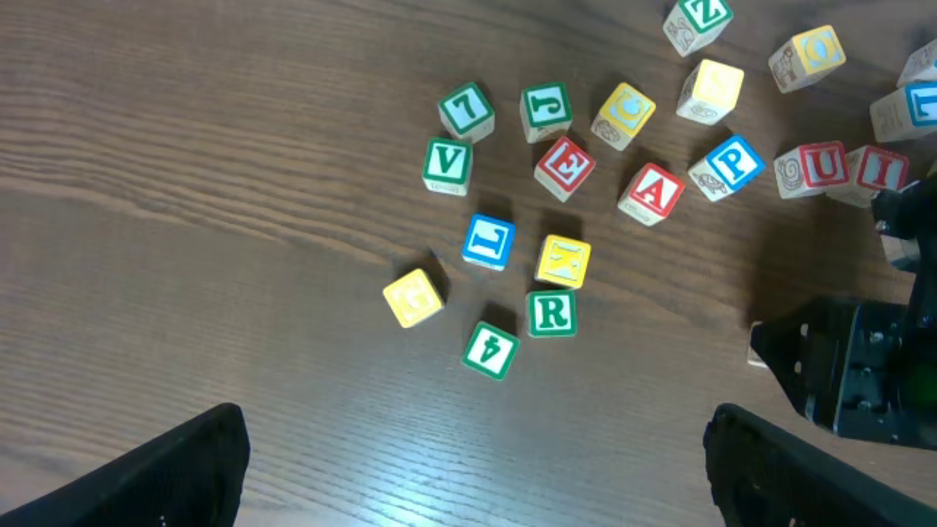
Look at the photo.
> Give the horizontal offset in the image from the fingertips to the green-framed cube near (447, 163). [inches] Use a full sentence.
Measured left/right from the fingertips, the green-framed cube near (447, 163) sits 0.7 in to the left.
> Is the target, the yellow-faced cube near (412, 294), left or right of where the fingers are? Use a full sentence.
Relative to the gripper, the yellow-faced cube near (412, 294) is on the left.
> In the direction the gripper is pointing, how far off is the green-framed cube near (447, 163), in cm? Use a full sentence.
Along the gripper's pointing direction, the green-framed cube near (447, 163) lies ahead of the fingertips by 25.3 cm.
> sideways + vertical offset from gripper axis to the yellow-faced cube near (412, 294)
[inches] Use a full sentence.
In the gripper's frame, pointing the fingers straight at the yellow-faced cube near (412, 294) calls for a shift of 1.6 in to the left and 3.4 in down.
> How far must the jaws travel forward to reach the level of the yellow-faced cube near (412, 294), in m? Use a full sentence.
Measured along the approach axis, the fingertips are short of the yellow-faced cube near (412, 294) by 0.206 m.
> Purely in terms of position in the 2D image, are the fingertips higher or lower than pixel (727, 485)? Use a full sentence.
In the 2D image, the fingertips appear higher than pixel (727, 485).
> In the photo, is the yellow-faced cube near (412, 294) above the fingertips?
Yes.
